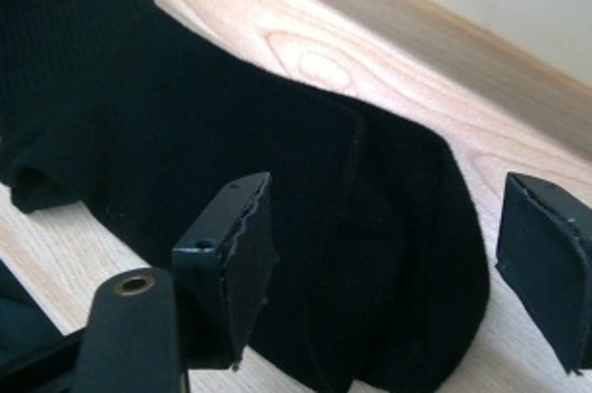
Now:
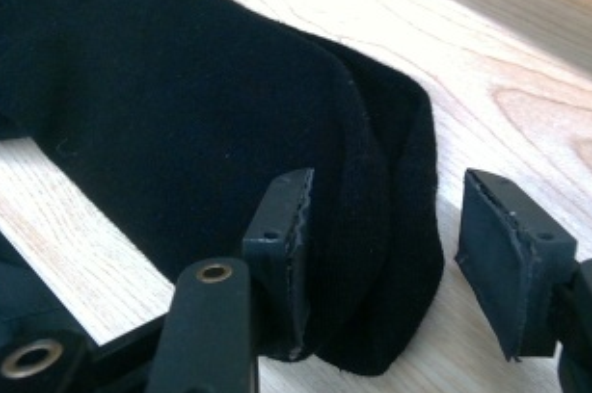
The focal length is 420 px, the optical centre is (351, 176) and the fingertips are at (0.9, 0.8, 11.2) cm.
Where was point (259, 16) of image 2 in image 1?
[281, 78]
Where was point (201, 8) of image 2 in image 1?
[227, 74]
